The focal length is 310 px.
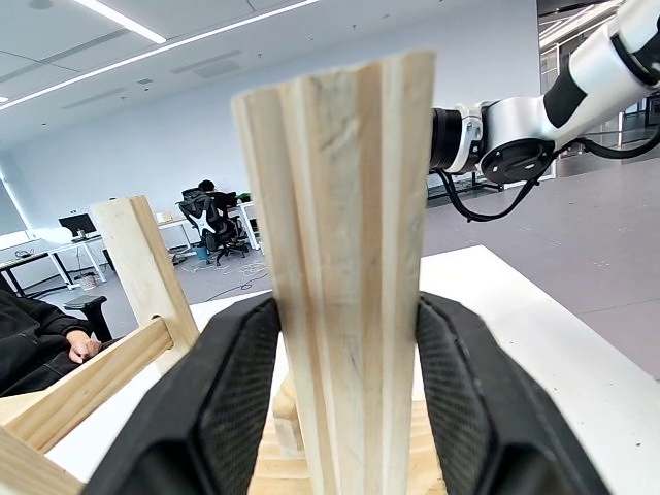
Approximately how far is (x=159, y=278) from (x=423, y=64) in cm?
23.5

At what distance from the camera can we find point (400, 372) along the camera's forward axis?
0.098m

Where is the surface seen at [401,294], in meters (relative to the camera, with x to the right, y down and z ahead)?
(0.017, 0.006, 0.085)

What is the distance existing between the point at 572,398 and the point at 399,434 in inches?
8.62

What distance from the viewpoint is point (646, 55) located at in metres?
0.232

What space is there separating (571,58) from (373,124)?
33.6cm

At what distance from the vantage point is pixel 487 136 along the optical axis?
0.338 meters

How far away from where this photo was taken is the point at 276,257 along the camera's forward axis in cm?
8.6

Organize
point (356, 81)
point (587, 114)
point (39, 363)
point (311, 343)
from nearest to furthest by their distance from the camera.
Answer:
point (356, 81) → point (311, 343) → point (587, 114) → point (39, 363)

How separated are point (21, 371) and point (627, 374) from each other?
3.982 feet

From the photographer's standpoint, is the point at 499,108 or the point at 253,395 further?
the point at 499,108

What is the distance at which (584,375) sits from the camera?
267 mm

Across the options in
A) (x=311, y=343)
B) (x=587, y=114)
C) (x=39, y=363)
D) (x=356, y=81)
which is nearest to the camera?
(x=356, y=81)

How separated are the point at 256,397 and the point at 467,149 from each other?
1.149ft

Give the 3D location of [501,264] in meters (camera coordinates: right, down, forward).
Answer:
(0.254, -0.013, 0.495)

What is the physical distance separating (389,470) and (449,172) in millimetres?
342

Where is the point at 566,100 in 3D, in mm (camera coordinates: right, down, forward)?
(207, -159, 287)

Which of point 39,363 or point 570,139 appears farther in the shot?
point 39,363

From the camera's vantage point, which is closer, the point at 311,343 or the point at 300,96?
the point at 300,96

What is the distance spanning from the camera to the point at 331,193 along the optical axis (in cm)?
7.5

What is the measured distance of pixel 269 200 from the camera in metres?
0.079

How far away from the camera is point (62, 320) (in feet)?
3.057

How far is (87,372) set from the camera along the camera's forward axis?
0.193 metres
